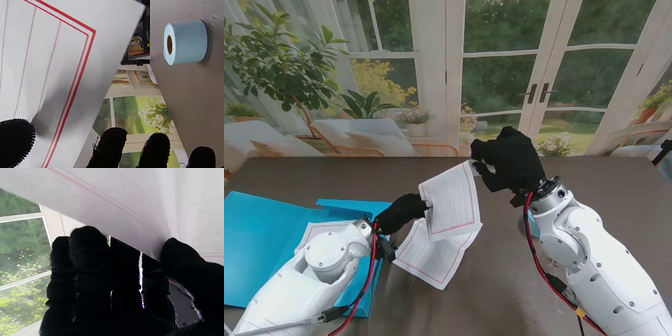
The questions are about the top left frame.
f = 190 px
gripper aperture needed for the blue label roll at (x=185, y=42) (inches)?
about 3.7in
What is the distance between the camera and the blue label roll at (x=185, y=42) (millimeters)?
about 370mm
